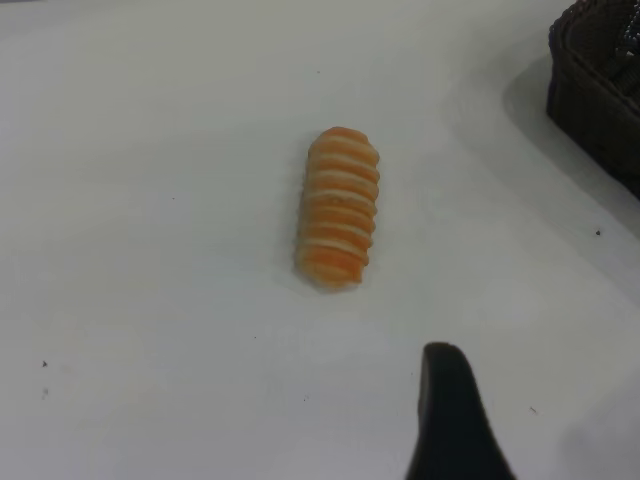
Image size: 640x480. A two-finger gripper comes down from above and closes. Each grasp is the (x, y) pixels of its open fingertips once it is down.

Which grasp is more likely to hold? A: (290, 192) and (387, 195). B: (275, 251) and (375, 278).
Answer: A

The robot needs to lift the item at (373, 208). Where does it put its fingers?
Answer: [[288, 202], [386, 216]]

